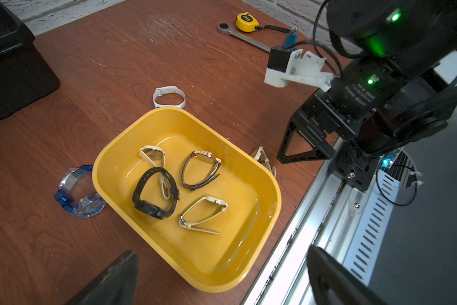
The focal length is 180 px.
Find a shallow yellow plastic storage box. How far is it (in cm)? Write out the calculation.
Pixel: (213, 260)
Opposite edges: (126, 129), (258, 255)
Size in pixels = √((258 − 126)² + (255 − 129)²) = 182 px
Physical size ≈ 24.4 cm
Depth = focal length × physical size / size in pixels = 180 × 24.4 / 182 = 24.1 cm
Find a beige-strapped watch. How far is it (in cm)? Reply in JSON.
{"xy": [151, 152], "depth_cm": 31.2}
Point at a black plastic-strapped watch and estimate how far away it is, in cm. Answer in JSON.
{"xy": [148, 208], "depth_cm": 25.3}
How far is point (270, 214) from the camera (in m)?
0.24
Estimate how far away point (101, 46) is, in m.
0.45
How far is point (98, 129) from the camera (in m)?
0.34
